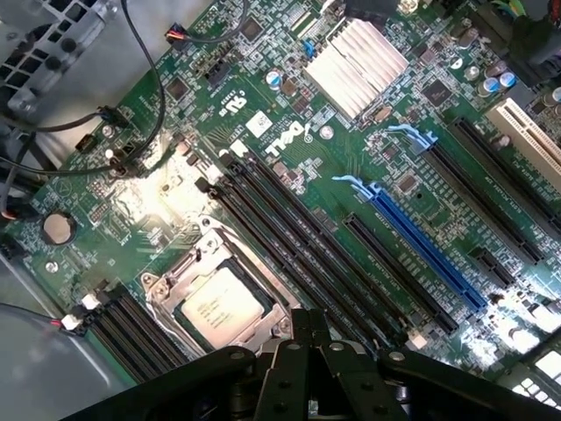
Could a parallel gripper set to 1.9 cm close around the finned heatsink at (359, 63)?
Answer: no
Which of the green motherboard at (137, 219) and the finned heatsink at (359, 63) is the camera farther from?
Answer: green motherboard
